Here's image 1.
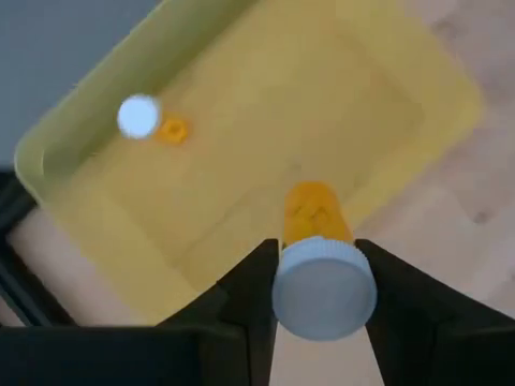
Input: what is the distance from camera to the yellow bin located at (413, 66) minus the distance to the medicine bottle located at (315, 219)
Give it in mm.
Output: 153 millimeters
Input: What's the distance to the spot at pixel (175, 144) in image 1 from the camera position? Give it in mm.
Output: 288 millimeters
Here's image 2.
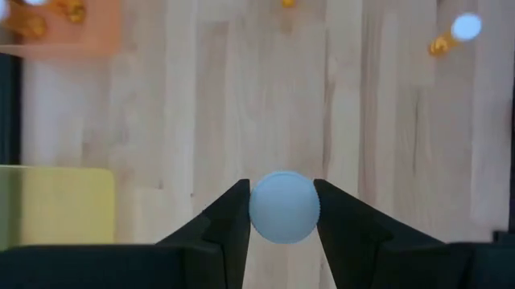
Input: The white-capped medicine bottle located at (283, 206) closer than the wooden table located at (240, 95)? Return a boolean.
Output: true
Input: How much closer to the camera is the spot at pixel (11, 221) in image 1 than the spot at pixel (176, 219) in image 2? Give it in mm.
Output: 79 millimeters
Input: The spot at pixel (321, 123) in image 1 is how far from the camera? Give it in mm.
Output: 269 millimeters
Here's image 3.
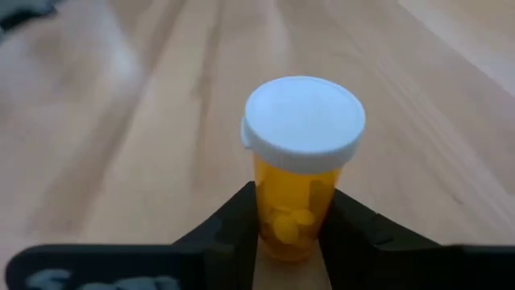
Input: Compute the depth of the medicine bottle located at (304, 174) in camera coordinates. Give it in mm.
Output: 55 millimeters
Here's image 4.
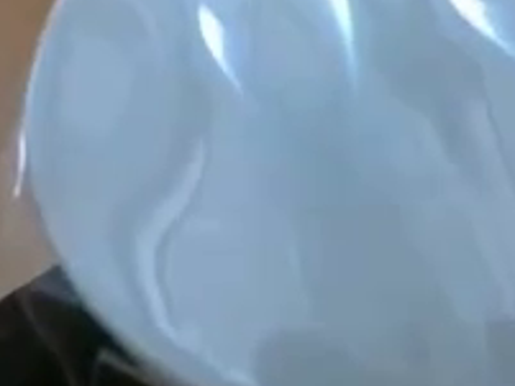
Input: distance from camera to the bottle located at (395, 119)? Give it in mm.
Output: 73 millimeters
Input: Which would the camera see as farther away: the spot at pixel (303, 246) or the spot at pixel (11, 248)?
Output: the spot at pixel (11, 248)
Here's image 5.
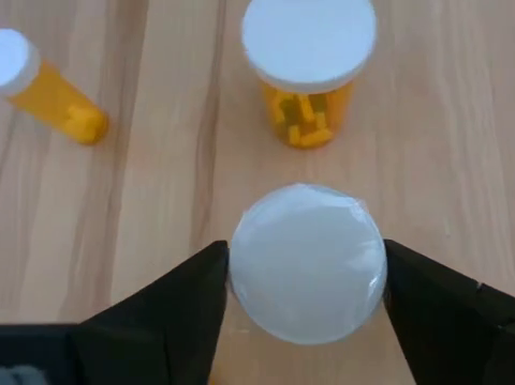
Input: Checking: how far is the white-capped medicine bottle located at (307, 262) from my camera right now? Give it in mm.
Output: 94 millimeters
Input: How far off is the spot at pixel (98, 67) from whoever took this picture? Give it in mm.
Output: 201 millimeters
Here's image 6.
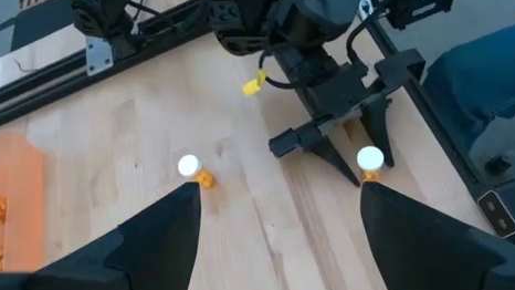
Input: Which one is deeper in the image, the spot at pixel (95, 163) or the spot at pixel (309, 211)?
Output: the spot at pixel (95, 163)
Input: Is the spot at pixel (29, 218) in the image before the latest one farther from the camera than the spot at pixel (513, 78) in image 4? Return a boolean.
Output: true
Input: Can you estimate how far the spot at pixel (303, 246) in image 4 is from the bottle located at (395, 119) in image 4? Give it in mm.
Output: 14 millimeters
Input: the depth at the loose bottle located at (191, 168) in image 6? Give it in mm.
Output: 425 millimeters
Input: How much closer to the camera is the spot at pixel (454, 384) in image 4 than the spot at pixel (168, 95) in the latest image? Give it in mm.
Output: 496 millimeters
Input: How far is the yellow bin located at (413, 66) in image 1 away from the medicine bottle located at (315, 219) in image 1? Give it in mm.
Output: 211 millimeters
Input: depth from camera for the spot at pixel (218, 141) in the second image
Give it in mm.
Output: 379 millimeters
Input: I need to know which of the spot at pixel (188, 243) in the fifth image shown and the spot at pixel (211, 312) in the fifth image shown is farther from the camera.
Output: the spot at pixel (188, 243) in the fifth image shown
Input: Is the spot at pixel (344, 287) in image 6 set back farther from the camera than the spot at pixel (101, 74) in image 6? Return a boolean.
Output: false
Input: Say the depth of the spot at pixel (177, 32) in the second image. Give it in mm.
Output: 387 millimeters
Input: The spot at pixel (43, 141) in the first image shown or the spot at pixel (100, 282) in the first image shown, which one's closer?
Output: the spot at pixel (43, 141) in the first image shown
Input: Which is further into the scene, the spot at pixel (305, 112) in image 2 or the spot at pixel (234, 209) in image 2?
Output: the spot at pixel (305, 112) in image 2
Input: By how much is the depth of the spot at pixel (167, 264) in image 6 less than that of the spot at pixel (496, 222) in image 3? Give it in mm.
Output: 29 millimeters
